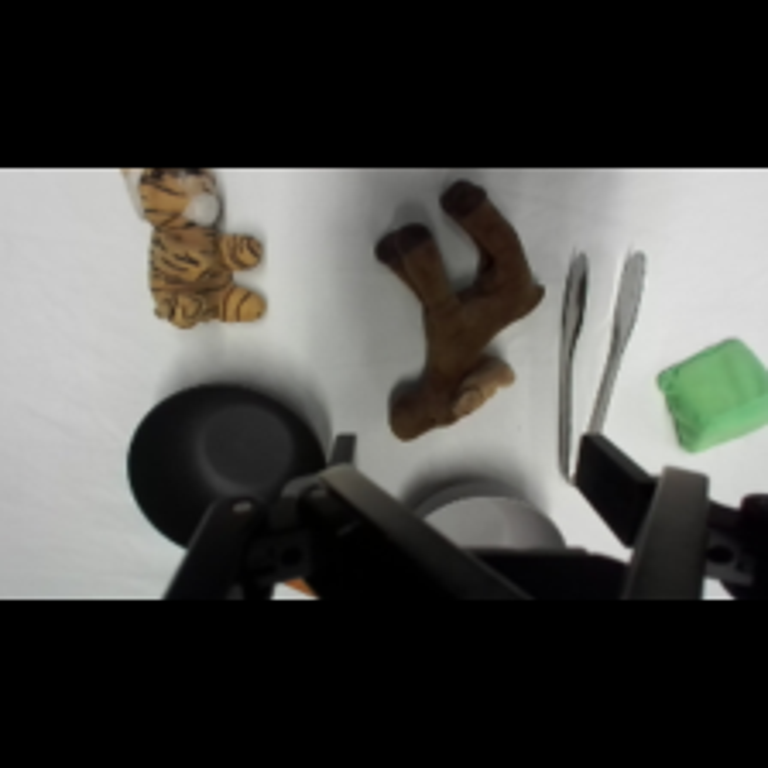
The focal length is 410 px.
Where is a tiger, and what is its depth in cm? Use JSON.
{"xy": [193, 248], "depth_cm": 30.1}
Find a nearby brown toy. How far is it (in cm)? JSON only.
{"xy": [457, 310], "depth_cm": 34.2}
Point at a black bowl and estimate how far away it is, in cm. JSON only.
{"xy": [221, 461], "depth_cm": 42.2}
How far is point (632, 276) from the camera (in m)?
0.393
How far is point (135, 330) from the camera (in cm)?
38.7
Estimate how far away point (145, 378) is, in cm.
40.0
